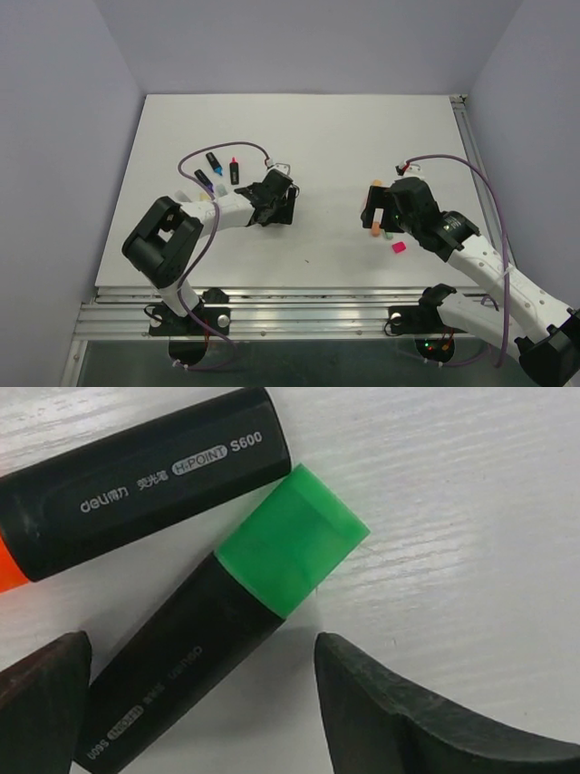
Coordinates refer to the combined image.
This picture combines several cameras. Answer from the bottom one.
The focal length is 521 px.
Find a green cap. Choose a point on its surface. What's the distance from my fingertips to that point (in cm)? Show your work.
Where the fingertips would meet: at (201, 642), depth ≈ 14.9 cm
Green cap: at (296, 541), depth ≈ 13.0 cm
Forward = object depth − fingertip depth = 13.0 − 14.9 = -1.9 cm
Right of the fingertips ≈ 2.4 cm
Down from the fingertips ≈ -2.7 cm
Straight-line distance = √(forward² + right² + down²) = √((-1.9)² + 2.4² + (-2.7)²) = 4.1 cm
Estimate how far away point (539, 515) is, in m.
0.15
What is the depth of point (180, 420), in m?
0.12
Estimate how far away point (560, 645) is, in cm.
15.8
